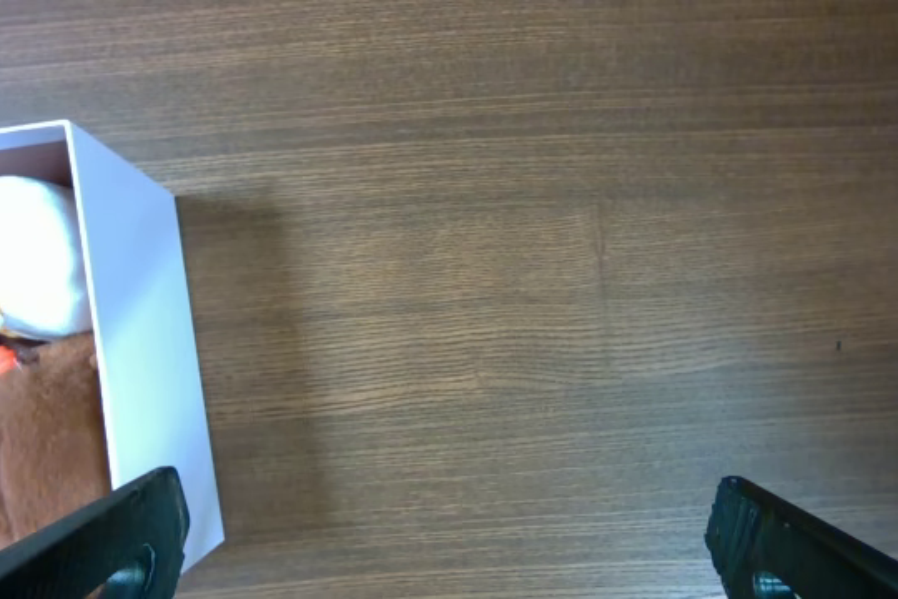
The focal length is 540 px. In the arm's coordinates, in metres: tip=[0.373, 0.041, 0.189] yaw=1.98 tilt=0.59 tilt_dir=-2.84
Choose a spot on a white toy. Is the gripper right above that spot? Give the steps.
White toy: at (5, 265)
Spot straight below the gripper: (430, 420)
Error right in the picture ≈ -0.178 m
Error up in the picture ≈ 0.065 m
Picture right, in the arm's axes = (cos(yaw), sin(yaw)) = (cos(1.98), sin(1.98)) = (-0.398, 0.917)
Picture up, in the arm's axes = (-sin(yaw), cos(yaw)) = (-0.917, -0.398)
Move = error right × picture right + error up × picture up = -0.178 × (-0.398, 0.917) + 0.065 × (-0.917, -0.398) = (0.011, -0.189) m
Goal = tip + move = (0.373, 0.041) + (0.011, -0.189) = (0.384, -0.148) m
Distance to move = √(0.011² + (-0.189)²) = 0.189 m
Lined up (within 0.02 m)? 0.189 ≥ 0.02, so no
